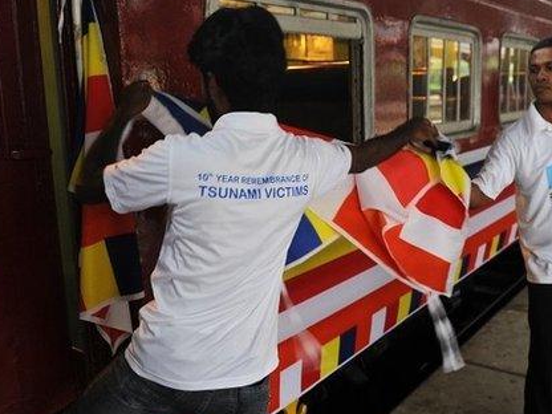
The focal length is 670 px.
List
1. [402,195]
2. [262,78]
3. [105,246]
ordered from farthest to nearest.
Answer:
[402,195] → [105,246] → [262,78]

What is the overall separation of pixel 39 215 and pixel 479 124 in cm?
312

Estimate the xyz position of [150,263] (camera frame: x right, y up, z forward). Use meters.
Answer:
(-0.39, -0.17, 2.09)

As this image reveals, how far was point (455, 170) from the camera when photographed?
2.46 meters

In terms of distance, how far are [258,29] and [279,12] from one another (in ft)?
3.57

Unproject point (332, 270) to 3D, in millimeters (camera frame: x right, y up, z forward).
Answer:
(227, -254, 2709)

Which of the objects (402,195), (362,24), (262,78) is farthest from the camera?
(362,24)

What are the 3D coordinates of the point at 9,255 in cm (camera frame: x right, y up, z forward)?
(-81, -15, 206)

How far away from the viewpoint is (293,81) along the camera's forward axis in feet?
12.2

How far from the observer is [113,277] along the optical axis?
201 cm

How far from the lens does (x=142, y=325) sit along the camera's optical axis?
5.28 feet

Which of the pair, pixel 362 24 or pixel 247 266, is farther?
pixel 362 24

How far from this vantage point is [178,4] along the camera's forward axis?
2.12 m

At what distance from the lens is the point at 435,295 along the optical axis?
256 centimetres

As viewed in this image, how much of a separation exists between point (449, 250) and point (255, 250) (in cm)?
118

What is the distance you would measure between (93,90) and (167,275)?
67 cm

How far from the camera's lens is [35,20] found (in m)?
2.10

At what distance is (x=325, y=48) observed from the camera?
3251 millimetres

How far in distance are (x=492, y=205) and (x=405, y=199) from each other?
2.08 m

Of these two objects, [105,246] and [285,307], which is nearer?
[105,246]

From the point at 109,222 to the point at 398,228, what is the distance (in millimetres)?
1021

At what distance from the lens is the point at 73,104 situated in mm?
2062

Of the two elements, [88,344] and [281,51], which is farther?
[88,344]
